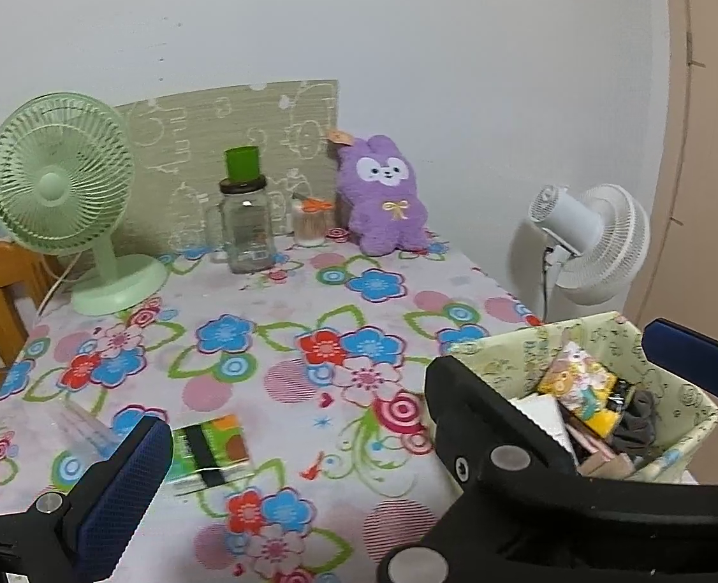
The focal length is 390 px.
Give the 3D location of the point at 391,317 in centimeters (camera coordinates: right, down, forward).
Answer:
(4.0, 3.2, 48.0)

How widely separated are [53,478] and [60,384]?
142 millimetres

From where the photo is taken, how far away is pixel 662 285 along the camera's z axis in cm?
100.5

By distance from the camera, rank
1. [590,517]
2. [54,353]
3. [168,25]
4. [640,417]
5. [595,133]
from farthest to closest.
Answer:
[595,133], [168,25], [54,353], [640,417], [590,517]

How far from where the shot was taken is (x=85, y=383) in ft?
1.179

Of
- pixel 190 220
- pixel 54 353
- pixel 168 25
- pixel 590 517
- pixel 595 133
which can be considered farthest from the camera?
pixel 595 133

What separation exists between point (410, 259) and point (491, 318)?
0.185m

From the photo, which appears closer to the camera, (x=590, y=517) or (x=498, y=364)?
(x=590, y=517)

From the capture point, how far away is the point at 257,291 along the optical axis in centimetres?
53.5

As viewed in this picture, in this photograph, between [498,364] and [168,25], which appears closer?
[498,364]

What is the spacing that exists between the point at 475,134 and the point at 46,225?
77.6cm

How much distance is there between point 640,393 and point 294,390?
321mm

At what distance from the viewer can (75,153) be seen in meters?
0.343

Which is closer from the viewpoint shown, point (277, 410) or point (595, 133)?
point (277, 410)

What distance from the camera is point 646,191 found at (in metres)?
1.024

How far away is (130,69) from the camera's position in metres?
0.485

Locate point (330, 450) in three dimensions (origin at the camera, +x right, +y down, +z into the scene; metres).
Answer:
(-0.022, 0.133, 0.308)

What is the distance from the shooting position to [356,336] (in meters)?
0.448

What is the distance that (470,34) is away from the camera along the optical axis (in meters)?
0.641

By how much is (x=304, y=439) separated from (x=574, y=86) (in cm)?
97.0

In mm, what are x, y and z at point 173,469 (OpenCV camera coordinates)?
(-141, 137, 255)

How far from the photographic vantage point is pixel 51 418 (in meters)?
0.305

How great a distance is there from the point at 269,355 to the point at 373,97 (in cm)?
50.2
